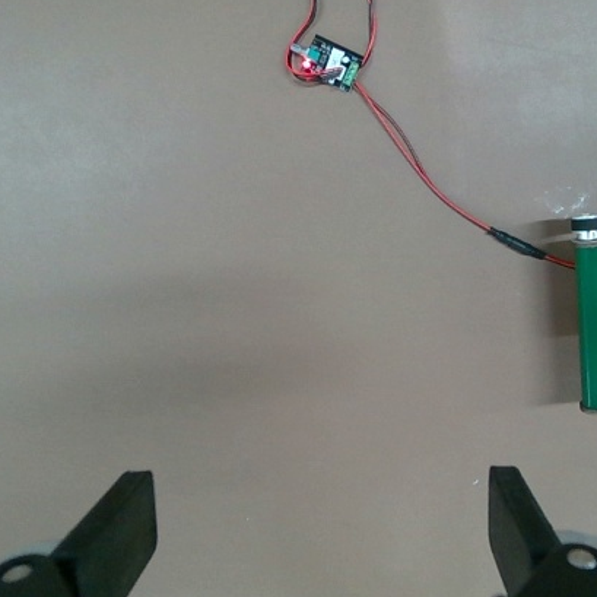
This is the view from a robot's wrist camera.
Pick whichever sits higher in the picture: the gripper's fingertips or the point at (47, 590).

the gripper's fingertips

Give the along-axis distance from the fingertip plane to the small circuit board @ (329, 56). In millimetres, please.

372 millimetres

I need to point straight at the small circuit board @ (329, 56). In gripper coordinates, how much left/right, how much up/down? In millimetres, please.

left: 19 millimetres; up: 224 millimetres

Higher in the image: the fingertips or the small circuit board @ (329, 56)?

the small circuit board @ (329, 56)

